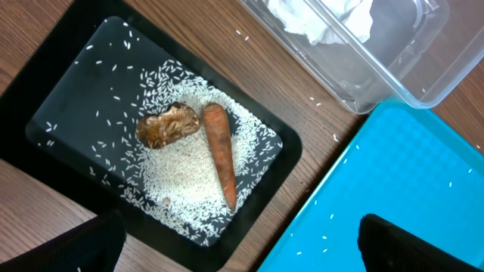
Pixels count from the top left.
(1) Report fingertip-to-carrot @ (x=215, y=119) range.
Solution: The distance separating the carrot from the fingertips is 17.6 cm.
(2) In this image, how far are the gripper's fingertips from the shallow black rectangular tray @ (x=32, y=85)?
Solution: From the end effector fingertips to the shallow black rectangular tray it is 26.5 cm.
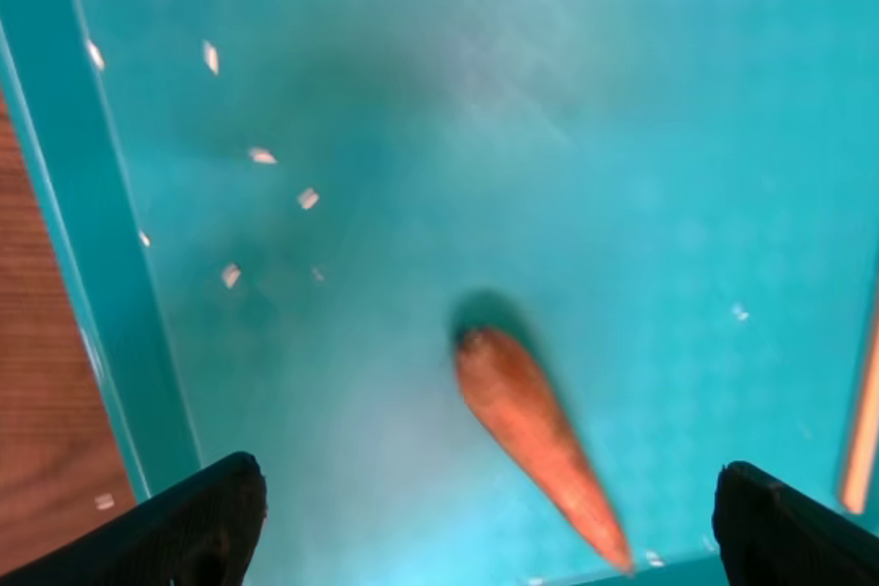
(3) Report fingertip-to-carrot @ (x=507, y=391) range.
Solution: The distance separating the carrot from the fingertips is 8.1 cm.
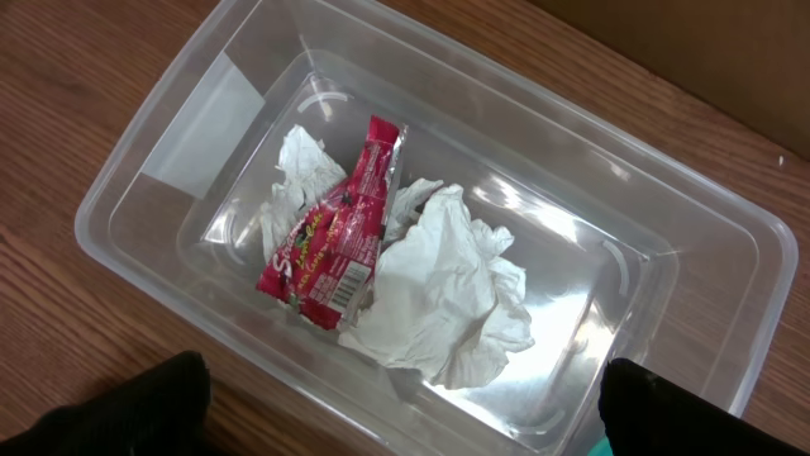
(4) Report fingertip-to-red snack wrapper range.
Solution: The distance separating the red snack wrapper from the fingertips is 17.7 cm.
